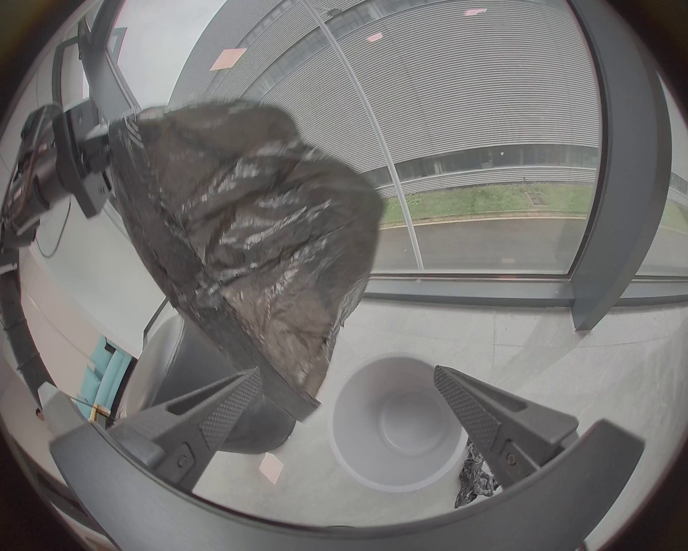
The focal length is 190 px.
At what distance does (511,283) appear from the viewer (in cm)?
42.9

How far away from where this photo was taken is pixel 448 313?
1.733ft

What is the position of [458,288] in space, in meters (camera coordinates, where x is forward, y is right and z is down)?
(0.514, 0.360, 0.040)

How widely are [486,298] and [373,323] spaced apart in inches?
14.81

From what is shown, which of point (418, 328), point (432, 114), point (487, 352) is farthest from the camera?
point (418, 328)

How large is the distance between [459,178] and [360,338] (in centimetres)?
56.6

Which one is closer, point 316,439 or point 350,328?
point 316,439

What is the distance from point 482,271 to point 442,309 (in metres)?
0.176

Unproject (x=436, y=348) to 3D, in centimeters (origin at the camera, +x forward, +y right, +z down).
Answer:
(48.1, 27.3, 21.2)

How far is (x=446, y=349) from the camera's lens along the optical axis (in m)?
0.464

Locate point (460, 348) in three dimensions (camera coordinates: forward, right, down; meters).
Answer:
(0.446, 0.332, 0.206)

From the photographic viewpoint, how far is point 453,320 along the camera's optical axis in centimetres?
50.4

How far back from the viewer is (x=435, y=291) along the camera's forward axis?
0.552 metres

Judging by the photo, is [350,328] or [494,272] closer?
[494,272]

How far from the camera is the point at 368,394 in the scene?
365 mm

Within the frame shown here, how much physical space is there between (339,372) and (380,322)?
21.9cm

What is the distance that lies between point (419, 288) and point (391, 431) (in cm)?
43.2

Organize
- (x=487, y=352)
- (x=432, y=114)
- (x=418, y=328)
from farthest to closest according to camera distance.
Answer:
(x=418, y=328)
(x=487, y=352)
(x=432, y=114)

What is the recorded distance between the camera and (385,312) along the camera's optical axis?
2.108 feet

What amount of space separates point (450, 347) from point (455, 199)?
1.328 feet

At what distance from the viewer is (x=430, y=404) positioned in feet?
1.268

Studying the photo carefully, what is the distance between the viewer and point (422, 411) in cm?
38.7

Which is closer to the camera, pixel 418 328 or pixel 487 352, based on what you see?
pixel 487 352
